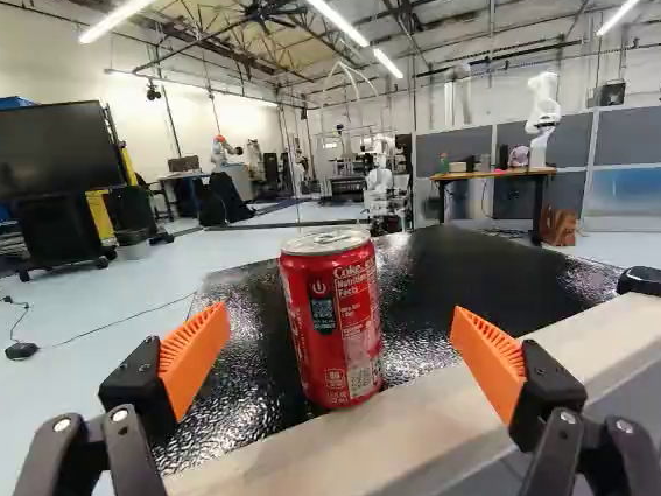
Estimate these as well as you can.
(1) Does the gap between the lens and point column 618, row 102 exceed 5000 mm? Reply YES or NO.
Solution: NO
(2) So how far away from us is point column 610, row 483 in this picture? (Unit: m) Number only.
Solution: 0.090
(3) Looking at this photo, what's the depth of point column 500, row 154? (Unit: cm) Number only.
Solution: 285.0
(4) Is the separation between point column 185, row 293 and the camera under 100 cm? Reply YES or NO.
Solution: NO
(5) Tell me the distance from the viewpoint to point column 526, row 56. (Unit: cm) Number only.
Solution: 653.4
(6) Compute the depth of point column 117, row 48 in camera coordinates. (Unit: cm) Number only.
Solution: 546.5
